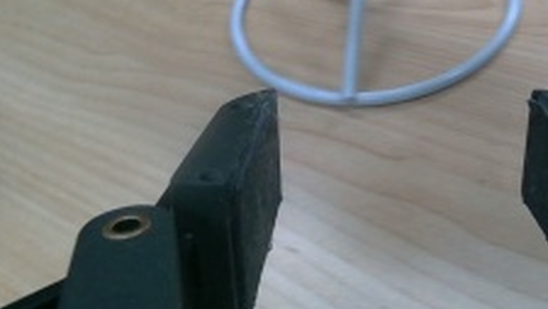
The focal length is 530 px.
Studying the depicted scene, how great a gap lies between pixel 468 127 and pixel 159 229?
14.8 cm

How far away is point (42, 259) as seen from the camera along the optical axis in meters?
0.207

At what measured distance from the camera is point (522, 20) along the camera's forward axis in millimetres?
214

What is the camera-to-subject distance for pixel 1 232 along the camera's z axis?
220 mm

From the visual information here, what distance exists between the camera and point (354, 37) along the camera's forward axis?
210 millimetres

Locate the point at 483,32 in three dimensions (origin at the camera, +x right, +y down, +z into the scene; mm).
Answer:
(91, -53, 215)

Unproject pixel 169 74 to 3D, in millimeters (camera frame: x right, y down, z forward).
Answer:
(-46, -37, 250)

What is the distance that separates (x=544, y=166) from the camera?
0.290ft

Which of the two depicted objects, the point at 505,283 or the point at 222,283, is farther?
the point at 505,283

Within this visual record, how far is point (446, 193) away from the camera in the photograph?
0.580 ft

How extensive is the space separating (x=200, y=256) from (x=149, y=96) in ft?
0.586

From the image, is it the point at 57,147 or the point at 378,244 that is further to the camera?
the point at 57,147

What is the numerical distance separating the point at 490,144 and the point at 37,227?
0.170 meters

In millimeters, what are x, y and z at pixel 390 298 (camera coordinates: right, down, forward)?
(36, 44, 162)

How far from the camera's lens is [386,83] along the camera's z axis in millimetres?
213

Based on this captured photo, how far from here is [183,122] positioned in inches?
9.02

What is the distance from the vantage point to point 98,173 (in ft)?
0.738

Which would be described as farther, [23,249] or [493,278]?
[23,249]

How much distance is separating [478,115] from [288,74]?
0.084 metres

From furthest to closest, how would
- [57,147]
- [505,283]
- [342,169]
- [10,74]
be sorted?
[10,74] → [57,147] → [342,169] → [505,283]

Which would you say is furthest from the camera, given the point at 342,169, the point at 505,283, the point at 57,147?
the point at 57,147

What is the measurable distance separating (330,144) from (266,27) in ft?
0.264

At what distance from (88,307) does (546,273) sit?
0.452ft
